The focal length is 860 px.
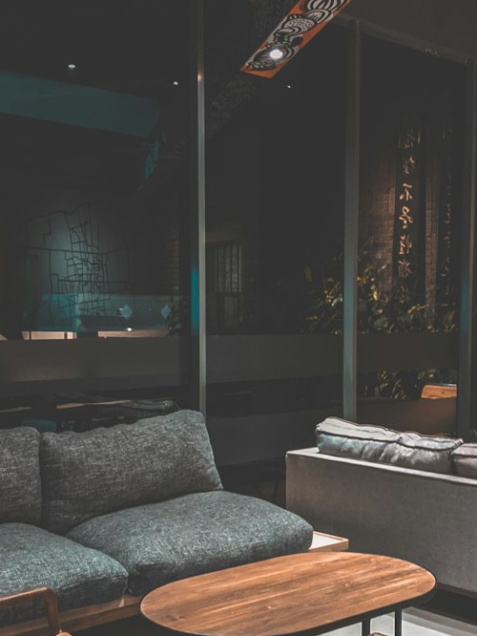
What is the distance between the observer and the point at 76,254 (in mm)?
4442

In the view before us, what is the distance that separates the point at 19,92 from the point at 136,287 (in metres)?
1.13

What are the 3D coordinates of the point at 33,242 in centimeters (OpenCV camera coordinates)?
(-100, -36, 429)

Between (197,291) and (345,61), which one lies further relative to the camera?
(345,61)

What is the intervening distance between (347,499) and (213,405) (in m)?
1.12

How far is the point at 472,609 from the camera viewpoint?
158 inches

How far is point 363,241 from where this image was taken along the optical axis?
20.2 ft

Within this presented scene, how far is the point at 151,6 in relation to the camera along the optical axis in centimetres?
487

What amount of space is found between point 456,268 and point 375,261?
2.92ft

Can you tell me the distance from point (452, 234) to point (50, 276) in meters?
3.63

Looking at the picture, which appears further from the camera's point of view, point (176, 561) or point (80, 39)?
point (80, 39)

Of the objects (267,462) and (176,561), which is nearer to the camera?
(176,561)

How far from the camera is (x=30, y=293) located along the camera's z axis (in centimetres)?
428

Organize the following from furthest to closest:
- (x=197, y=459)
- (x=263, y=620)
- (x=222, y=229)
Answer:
1. (x=222, y=229)
2. (x=197, y=459)
3. (x=263, y=620)

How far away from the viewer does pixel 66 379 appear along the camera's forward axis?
14.3 ft

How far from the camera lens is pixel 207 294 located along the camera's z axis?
16.3 feet

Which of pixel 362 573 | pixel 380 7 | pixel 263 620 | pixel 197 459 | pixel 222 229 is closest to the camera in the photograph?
pixel 263 620

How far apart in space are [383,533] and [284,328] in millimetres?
1735

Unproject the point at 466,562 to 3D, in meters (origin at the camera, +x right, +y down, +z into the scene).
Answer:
(1.01, 1.09, 3.73)

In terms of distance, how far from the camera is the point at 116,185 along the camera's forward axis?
4.64m

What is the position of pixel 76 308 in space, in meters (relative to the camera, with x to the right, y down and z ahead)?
(-0.82, -0.04, 4.44)

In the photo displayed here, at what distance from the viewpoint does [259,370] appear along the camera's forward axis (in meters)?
5.20

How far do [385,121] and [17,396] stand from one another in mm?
3487
